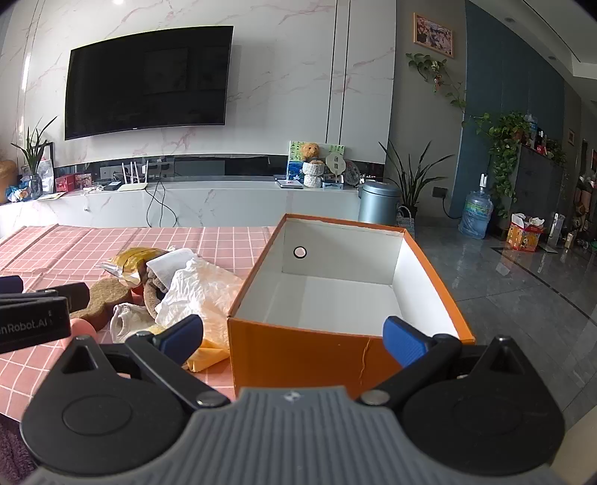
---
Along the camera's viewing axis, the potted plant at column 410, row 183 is 6.2 ft out.
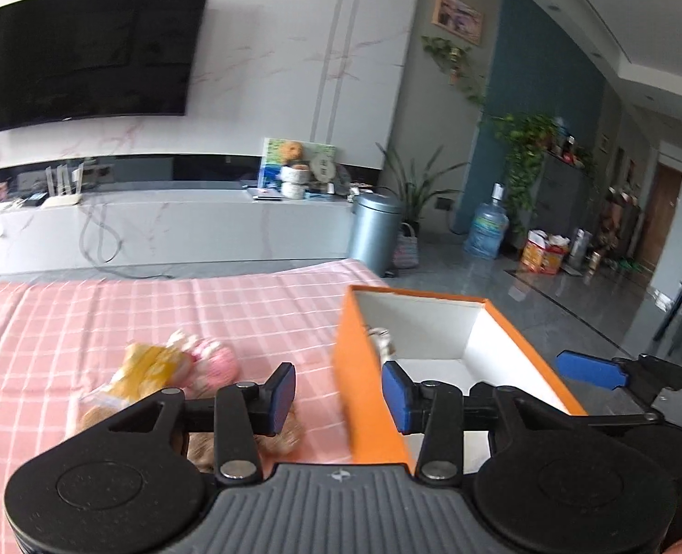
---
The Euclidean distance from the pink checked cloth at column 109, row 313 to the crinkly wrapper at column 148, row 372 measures 0.9 ft.
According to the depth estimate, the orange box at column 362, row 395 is 1.0 ft from the camera.
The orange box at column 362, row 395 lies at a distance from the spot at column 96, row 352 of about 1.2 ft.
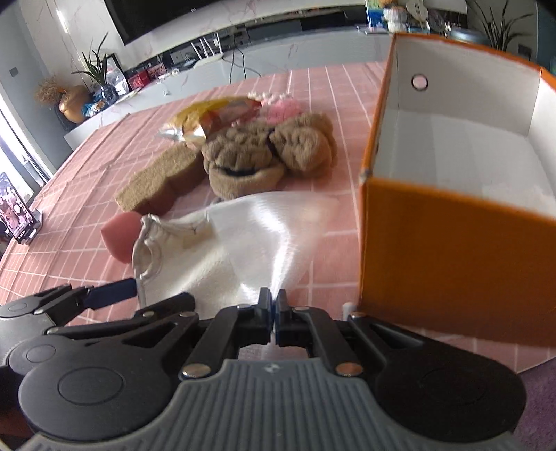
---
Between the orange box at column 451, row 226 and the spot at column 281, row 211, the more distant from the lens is the spot at column 281, row 211.
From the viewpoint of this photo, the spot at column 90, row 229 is 1.0 ft away.
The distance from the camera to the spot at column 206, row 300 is 0.5 ft.
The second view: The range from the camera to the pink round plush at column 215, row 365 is 1.2 ft.
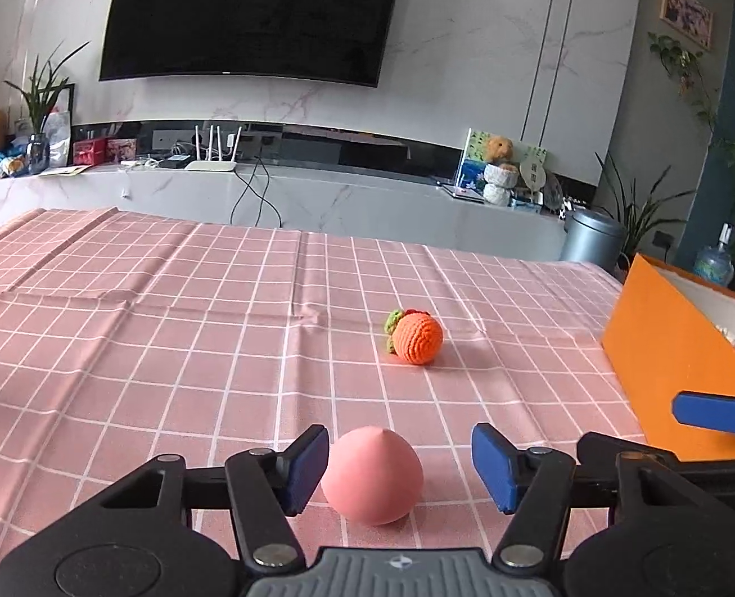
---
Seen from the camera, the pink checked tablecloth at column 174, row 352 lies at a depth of 1.0 ft.
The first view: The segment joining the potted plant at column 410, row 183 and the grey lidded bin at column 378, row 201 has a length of 1.7 ft.
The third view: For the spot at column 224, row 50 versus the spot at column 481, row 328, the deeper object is the spot at column 224, row 50.
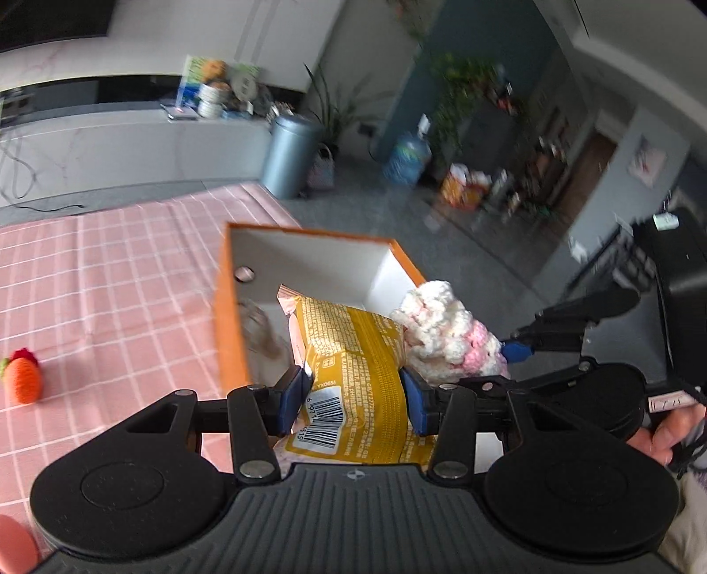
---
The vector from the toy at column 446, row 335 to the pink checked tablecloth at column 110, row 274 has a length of 1.3 ft.
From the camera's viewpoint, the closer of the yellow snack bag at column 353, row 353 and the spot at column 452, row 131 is the yellow snack bag at column 353, row 353.
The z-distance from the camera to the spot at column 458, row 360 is 0.7 ft.
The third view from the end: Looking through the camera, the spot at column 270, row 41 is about 4.3 ft away.
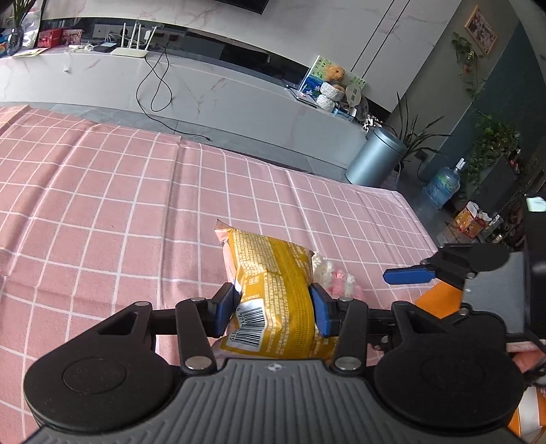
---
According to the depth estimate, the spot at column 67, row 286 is 0.5 ft from the camera.
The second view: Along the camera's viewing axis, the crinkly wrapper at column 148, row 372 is 0.9 ft out.
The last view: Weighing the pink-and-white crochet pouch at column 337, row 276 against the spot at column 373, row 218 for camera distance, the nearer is the pink-and-white crochet pouch at column 337, row 276.
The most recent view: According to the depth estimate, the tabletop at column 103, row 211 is 0.8 ft from the camera.
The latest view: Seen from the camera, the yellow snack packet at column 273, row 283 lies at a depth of 0.4 ft.
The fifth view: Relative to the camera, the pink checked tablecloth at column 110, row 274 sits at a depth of 1.1 ft.
